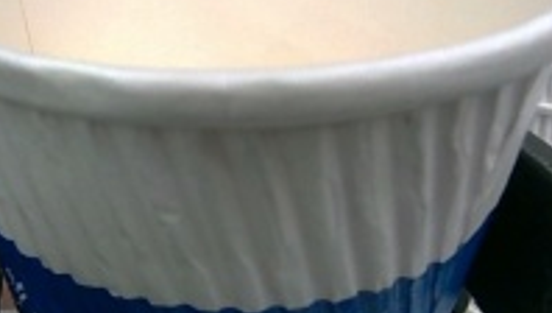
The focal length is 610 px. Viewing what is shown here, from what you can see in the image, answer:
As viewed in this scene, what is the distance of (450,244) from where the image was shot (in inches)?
2.69

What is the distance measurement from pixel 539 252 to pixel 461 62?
1.78 inches

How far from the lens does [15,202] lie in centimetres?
5.8

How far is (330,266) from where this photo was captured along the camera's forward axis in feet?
0.195

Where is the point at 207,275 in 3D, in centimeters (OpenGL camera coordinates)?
(-0.7, -1.1, -5.7)

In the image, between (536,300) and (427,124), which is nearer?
(427,124)

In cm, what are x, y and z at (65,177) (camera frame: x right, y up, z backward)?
(-1.9, -0.2, -5.2)

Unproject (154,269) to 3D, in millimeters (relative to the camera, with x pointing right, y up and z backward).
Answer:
(-12, -11, -57)

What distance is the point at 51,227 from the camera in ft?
0.188

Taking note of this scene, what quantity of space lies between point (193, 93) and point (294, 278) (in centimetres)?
2.2

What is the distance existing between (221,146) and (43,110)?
0.050 feet

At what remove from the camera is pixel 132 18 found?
99mm

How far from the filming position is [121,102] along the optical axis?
46 millimetres

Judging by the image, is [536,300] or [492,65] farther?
[536,300]

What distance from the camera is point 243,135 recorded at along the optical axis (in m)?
0.049

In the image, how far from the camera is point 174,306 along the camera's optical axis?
0.060 meters

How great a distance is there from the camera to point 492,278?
0.320 ft

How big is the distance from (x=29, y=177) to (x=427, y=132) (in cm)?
3.6

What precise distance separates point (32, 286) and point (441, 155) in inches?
1.79
